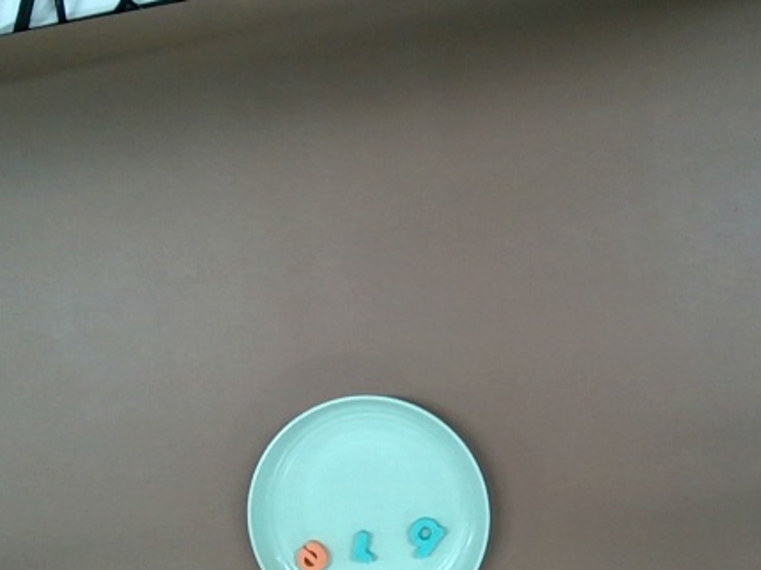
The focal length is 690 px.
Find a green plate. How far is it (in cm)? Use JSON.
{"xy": [370, 459], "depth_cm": 57.7}
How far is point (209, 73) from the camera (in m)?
0.573
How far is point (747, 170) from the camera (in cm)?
55.0
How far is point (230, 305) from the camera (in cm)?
58.2
